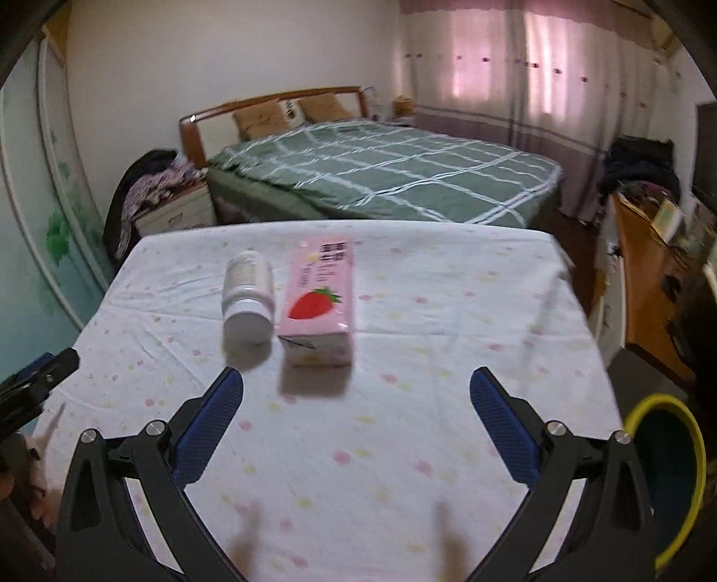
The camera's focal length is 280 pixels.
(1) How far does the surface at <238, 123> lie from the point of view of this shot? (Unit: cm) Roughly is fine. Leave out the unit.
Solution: 177
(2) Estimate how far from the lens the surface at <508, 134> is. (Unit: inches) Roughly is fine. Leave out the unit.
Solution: 83
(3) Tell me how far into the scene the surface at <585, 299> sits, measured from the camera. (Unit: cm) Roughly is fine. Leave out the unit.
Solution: 126
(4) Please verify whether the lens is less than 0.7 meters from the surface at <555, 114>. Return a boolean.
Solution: false
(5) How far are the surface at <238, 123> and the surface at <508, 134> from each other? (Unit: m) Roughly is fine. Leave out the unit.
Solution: 2.52
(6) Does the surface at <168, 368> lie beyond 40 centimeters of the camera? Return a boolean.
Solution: false
